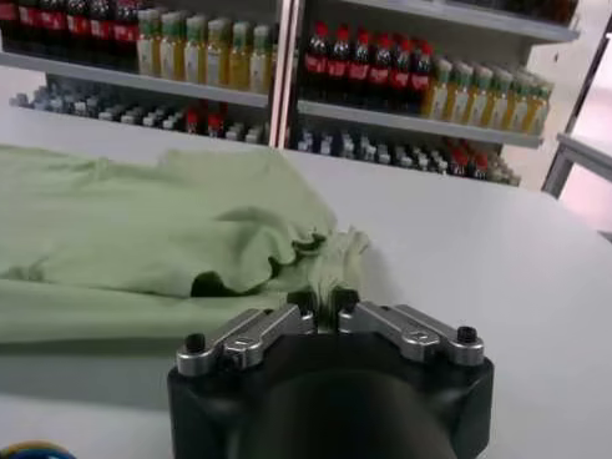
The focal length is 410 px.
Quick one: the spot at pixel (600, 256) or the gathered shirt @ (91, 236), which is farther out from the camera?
I think the spot at pixel (600, 256).

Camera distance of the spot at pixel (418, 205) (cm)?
53 cm or so.

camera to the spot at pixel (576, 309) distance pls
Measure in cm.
The depth is 36 cm.

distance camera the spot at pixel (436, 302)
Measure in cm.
Its depth is about 34 cm.

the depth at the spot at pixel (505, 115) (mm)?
Maybe 1417 mm.

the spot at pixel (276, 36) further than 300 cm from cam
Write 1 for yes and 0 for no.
0

